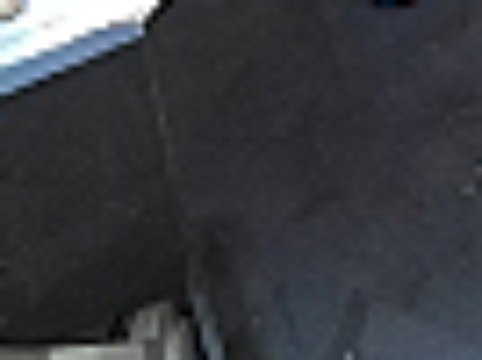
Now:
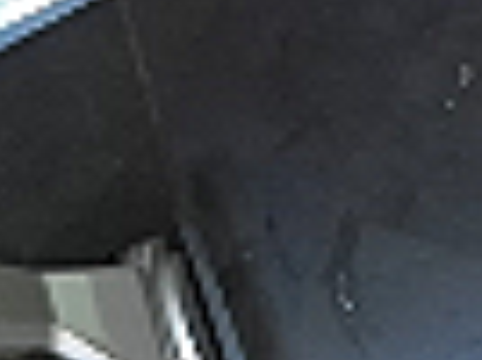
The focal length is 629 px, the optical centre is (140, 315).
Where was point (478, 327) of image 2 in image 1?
out of view
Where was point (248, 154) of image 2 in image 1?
[262, 221]
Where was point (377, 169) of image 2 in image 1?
[391, 248]
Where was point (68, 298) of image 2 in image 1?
out of view
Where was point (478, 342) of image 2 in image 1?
out of view
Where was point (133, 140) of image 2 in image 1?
[148, 192]
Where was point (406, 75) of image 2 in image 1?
[426, 157]
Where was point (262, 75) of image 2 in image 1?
[282, 142]
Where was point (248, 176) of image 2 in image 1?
[261, 242]
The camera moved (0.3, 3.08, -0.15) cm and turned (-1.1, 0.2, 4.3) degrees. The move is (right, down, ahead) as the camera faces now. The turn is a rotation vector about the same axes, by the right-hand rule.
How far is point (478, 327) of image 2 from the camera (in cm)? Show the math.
Same point in image 1: out of view, so can't triangulate
Depth by eye ≈ 35.8 cm
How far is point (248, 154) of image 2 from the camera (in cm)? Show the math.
Same point in image 1: (262, 221)
Lens distortion: small
Without the rotation = (262, 221) rotated by (1.1, -0.2, -4.3) degrees = (252, 200)
Shift in y = 200 - 154 = 46 px
Pixels from centre = 200 - 315 = -115 px
Depth = (focal length · move down - pixels from centre · move ahead) / shift = (629 · 3.08 - (-115) · (-0.15)) / 46 = (1937.32 - 17.25) / 46 = 1920.07 / 46 = 41.7 cm
